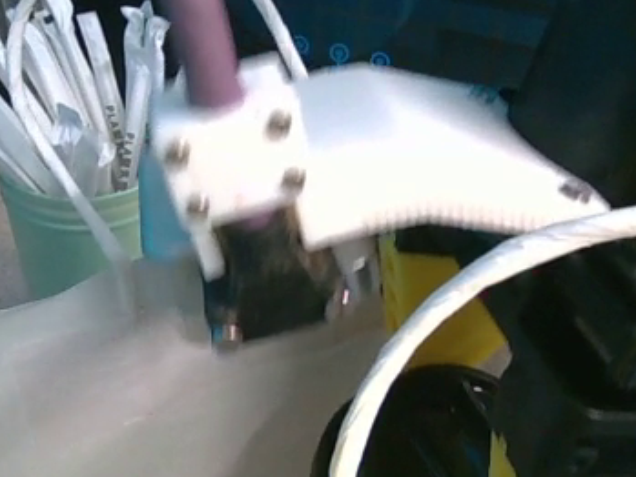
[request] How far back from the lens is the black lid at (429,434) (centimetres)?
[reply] 19.9
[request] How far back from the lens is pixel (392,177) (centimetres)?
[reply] 11.2
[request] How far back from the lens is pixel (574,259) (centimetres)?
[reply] 11.8
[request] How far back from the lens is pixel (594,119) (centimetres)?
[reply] 12.4
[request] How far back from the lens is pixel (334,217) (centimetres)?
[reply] 11.1
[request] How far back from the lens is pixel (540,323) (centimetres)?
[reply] 12.3
